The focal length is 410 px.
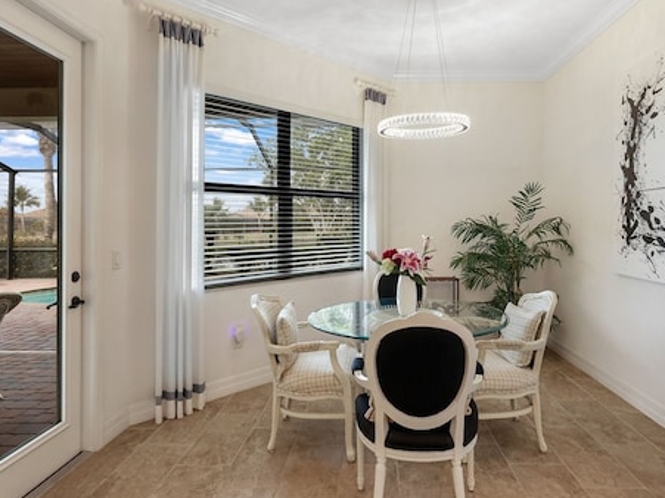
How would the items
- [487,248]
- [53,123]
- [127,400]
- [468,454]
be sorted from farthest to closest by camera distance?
[487,248]
[127,400]
[53,123]
[468,454]

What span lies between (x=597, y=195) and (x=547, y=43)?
5.09 feet

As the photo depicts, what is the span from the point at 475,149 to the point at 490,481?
3355mm

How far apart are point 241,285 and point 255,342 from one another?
1.73ft

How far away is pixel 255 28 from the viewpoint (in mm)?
3452

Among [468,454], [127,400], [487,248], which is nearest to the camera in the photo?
[468,454]

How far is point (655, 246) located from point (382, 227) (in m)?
2.48

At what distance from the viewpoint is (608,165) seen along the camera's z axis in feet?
10.1

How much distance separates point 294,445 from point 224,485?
499 mm

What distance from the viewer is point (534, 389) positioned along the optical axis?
235cm

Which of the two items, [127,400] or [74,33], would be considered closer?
[74,33]

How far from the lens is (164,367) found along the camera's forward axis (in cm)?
303

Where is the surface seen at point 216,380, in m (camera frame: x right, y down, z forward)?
(-0.91, 1.04, 3.39)

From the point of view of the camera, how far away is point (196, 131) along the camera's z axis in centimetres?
309

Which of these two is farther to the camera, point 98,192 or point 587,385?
point 587,385

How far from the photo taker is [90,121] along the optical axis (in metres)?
2.56

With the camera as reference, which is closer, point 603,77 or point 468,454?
point 468,454

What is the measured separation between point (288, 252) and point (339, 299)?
75 centimetres

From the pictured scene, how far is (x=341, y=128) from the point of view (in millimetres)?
4198

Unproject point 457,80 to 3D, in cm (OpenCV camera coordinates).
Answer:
(142, -191, 437)

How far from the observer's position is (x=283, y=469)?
7.80 feet

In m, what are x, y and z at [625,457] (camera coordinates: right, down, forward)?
(1.72, 1.21, 2.28)

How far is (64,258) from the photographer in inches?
97.9
